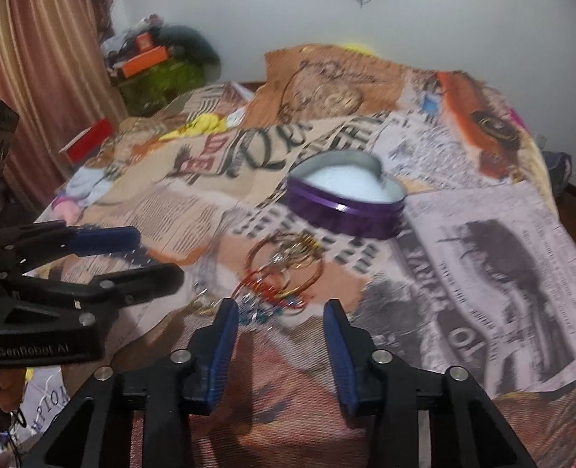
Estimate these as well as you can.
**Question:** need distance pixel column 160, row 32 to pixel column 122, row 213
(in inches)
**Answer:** 61.6in

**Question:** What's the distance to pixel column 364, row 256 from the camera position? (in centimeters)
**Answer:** 18.6cm

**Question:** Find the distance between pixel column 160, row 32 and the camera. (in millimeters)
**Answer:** 1101mm

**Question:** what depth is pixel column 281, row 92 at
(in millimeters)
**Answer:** 623mm

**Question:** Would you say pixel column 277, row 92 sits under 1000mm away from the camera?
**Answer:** yes

